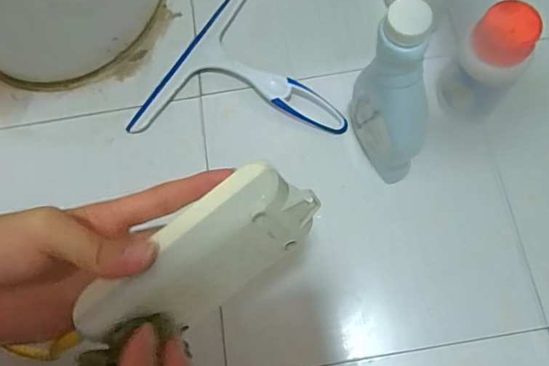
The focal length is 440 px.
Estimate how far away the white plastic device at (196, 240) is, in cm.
24.5
